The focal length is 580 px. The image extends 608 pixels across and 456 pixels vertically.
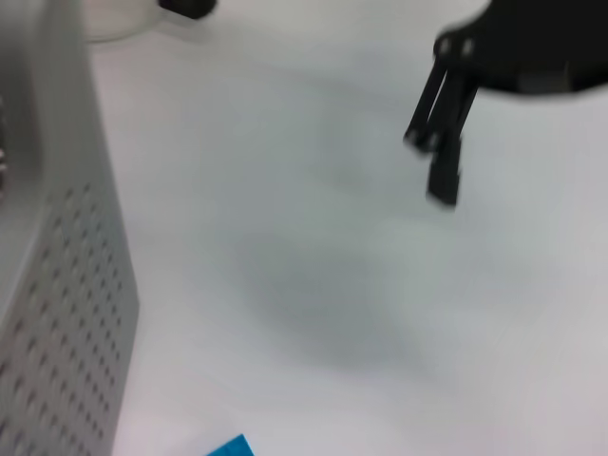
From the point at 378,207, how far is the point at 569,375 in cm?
13.3

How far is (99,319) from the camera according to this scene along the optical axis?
0.663 ft

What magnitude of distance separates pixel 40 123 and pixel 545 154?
0.337m

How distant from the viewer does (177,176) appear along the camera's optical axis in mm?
341

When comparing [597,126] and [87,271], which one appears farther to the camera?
[597,126]

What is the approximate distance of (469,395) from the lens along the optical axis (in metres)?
0.280

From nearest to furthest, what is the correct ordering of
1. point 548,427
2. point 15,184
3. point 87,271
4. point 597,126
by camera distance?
point 15,184, point 87,271, point 548,427, point 597,126

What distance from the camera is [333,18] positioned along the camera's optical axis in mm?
447

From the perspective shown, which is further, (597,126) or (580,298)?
(597,126)

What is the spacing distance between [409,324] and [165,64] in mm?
240

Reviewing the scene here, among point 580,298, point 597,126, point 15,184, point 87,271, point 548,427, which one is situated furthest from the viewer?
point 597,126

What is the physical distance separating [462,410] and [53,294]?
7.75 inches

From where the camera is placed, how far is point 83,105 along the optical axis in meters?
0.155

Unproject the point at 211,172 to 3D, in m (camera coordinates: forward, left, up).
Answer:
(0.346, 0.052, 0.035)

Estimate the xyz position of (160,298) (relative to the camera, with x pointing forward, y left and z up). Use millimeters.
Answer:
(294, 70, -34)

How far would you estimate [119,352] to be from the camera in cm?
23.7

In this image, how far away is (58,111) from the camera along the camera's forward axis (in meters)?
0.132

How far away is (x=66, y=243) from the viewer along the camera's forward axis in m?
0.163

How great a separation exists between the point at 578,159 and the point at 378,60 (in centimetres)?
15.2

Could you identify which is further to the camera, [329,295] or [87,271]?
[329,295]

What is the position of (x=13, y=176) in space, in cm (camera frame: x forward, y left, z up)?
(13.0, 6.3, 1.2)

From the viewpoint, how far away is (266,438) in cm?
26.0

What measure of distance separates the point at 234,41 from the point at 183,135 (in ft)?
0.328
